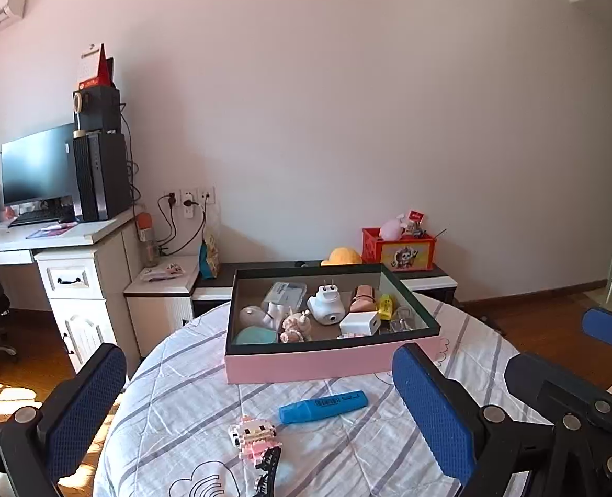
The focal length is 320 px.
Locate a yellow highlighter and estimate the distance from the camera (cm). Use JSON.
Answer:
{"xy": [385, 308], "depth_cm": 49.3}

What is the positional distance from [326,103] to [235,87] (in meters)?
0.440

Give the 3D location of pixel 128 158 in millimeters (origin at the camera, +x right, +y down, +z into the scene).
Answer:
(-854, -451, 1364)

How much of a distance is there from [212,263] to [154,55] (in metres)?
1.078

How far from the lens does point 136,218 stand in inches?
52.80

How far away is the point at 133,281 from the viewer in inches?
50.31

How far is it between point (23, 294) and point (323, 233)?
1.959m

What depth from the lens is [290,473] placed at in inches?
9.66

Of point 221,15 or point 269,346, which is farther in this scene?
point 221,15

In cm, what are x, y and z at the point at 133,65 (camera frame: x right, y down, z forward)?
(-81.6, -92.2, 123.6)

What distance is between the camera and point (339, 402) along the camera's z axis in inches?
13.02

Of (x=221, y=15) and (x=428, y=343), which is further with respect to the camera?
(x=221, y=15)

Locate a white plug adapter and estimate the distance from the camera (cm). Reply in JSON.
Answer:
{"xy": [327, 308], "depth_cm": 48.8}

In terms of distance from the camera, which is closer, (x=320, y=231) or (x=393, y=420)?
(x=393, y=420)

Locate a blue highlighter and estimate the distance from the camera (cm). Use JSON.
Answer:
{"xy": [323, 405], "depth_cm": 32.3}

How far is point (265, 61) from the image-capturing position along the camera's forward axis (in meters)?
1.339

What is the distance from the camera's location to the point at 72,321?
1028 millimetres

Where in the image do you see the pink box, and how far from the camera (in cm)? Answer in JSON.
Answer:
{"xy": [316, 366], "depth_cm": 37.6}

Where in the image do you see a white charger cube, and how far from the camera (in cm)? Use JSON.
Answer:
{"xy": [361, 322], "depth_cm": 44.8}

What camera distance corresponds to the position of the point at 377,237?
1583mm

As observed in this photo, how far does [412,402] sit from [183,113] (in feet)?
5.111

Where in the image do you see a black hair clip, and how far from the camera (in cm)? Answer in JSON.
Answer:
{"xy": [268, 493], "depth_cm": 21.2}

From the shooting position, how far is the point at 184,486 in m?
0.216
